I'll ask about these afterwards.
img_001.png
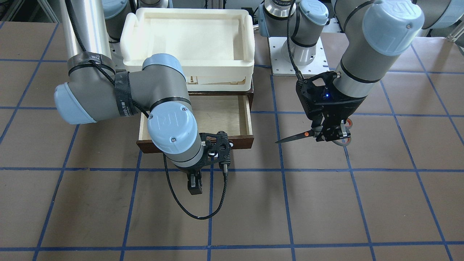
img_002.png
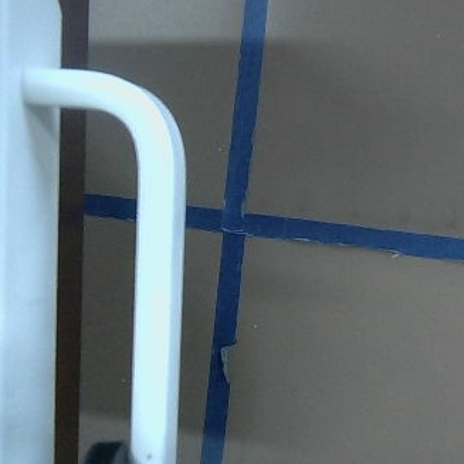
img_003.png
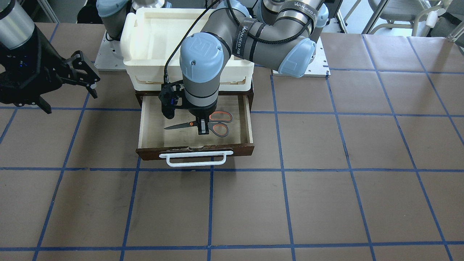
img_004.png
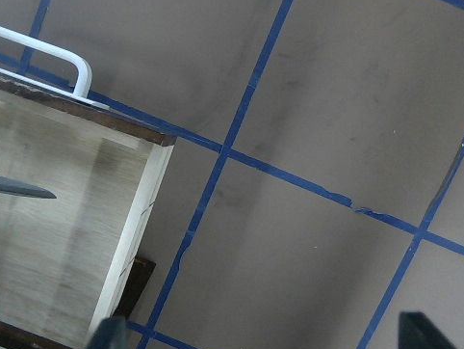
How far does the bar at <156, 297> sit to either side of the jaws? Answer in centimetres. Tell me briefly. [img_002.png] Taken left-right from the claw, the bar at <156, 297> is located 3.7 centimeters left.
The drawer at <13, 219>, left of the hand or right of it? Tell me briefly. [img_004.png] The drawer at <13, 219> lies to the gripper's left.
